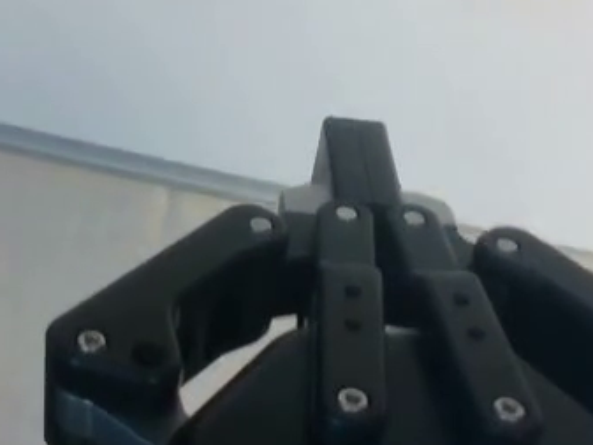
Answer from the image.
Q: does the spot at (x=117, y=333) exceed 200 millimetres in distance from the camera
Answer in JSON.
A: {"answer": false}
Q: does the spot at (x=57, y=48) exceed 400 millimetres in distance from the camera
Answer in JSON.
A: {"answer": true}
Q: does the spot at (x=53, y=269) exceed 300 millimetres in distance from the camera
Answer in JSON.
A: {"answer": true}
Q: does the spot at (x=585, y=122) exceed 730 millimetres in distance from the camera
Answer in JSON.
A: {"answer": false}
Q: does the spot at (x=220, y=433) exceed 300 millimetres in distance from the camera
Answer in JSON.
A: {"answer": false}
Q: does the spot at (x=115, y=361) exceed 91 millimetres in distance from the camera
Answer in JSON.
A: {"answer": true}
